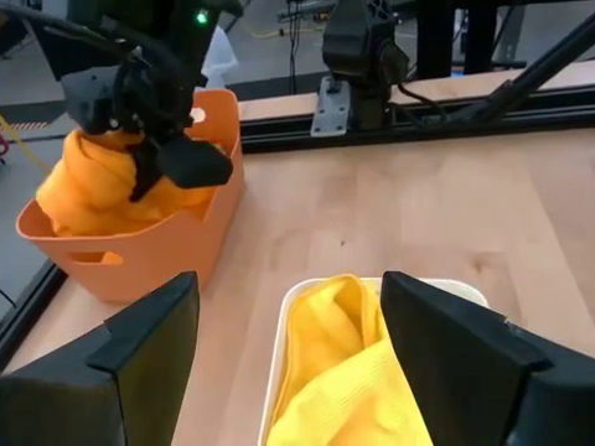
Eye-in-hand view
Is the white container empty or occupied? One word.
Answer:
Occupied
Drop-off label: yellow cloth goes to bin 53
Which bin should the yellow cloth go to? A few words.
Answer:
Bin 53
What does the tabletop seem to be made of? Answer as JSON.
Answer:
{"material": "wood"}
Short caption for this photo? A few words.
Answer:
Robot grippers handling bright cloths
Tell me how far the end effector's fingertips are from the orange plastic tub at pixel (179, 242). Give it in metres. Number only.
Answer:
0.269
